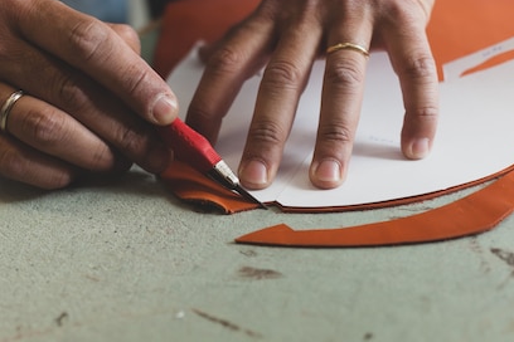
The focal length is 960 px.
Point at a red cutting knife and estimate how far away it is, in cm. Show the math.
Location: (202, 156)
Edge pixels: (165, 126), (266, 208)
Apparent size = √((266 − 165)² + (208 − 126)²) = 130 px
True size ≈ 6.3 cm
Distance = focal length × true size ÷ apparent size = 960 × 6.3 ÷ 130 = 46.5 cm
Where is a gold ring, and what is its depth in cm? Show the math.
Location: (348, 48)
Edge pixels: (326, 48), (369, 52)
Apparent size = √((369 − 326)² + (52 − 48)²) = 43 px
True size ≈ 2.2 cm
Distance = focal length × true size ÷ apparent size = 960 × 2.2 ÷ 43 = 49.1 cm
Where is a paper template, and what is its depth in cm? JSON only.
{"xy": [466, 125], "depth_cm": 49.4}
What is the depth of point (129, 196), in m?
0.476
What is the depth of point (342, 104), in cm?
47.8
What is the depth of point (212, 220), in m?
0.454
